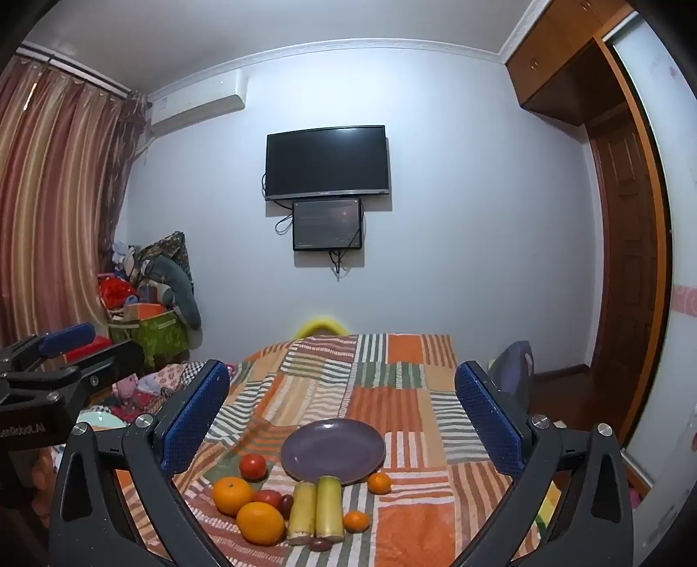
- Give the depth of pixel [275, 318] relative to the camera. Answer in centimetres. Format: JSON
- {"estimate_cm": 164.8}
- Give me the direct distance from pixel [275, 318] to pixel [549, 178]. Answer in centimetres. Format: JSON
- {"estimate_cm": 214.1}
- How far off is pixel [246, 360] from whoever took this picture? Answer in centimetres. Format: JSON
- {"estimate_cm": 85.8}
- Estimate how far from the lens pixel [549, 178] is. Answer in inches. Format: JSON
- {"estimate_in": 53.3}
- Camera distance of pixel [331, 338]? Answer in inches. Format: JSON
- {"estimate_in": 35.5}
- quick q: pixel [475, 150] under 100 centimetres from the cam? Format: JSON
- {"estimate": false}
